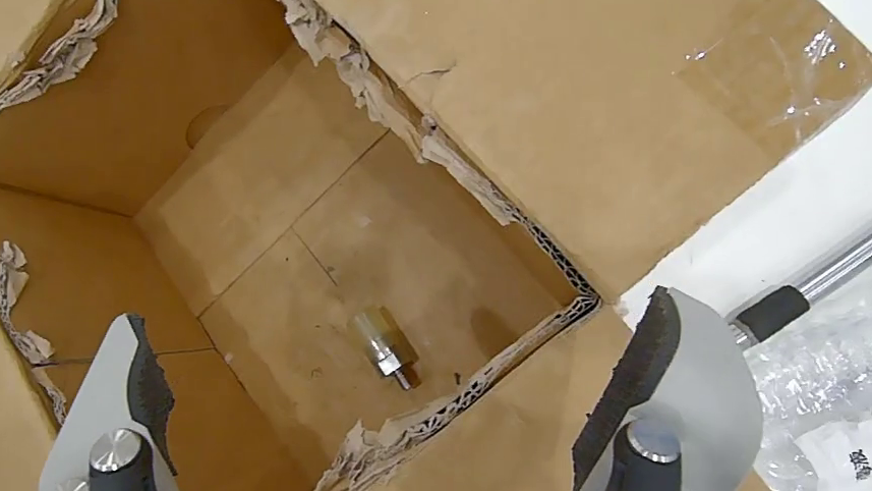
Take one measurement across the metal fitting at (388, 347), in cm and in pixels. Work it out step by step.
Real size: about 6.3 cm
Endpoints: (365, 310), (413, 387)
Size in pixels = sqrt((413 - 365)^2 + (387 - 310)^2) = 91 px
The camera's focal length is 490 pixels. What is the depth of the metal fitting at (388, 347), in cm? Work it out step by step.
Depth = focal length * real size / size in pixels = 490 * 6.3 / 91 = 33.9 cm
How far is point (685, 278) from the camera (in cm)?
29.9
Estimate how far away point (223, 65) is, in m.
0.358
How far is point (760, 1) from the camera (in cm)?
15.3
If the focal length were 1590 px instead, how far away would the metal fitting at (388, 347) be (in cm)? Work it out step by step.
Depth = focal length * real size / size in pixels = 1590 * 6.3 / 91 = 110.1 cm
